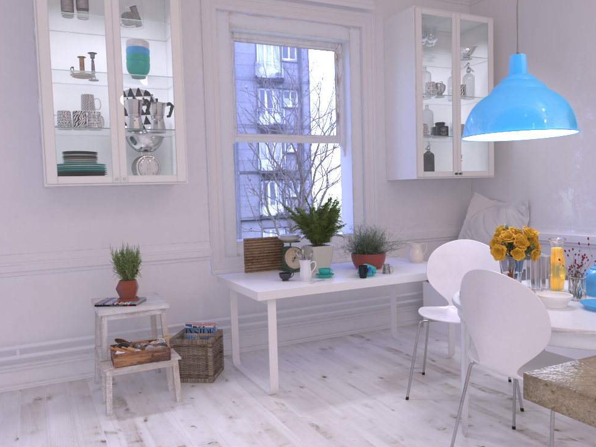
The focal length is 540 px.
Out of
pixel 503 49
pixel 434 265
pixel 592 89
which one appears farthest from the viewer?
pixel 503 49

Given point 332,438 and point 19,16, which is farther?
point 19,16

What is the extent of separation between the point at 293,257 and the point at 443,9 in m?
2.69

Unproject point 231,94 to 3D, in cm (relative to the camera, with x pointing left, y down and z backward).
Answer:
(50, -97, -404)

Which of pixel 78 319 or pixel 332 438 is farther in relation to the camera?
pixel 78 319

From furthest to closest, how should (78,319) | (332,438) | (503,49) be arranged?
(503,49), (78,319), (332,438)

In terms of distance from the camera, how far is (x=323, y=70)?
173 inches

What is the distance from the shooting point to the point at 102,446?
8.21 feet

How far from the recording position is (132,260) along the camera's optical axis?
3.11 meters

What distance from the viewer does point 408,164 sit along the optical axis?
4263 mm

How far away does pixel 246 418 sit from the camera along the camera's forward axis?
2.78 meters

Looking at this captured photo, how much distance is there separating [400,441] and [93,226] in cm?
231

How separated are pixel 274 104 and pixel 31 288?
217 cm

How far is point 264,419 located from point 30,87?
2.43 m

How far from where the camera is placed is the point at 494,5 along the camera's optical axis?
4.61 metres

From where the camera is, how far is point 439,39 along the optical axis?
4.22 meters

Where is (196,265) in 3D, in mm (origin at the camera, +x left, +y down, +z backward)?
(725, 297, -3831)

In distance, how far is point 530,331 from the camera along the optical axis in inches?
76.7

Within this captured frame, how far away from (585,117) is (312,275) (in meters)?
2.31

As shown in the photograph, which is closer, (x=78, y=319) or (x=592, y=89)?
(x=78, y=319)

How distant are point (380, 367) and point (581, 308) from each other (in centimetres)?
151

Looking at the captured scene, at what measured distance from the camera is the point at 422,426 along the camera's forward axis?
263 centimetres

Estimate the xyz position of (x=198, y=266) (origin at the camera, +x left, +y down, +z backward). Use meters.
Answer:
(0.71, 0.31, -3.84)
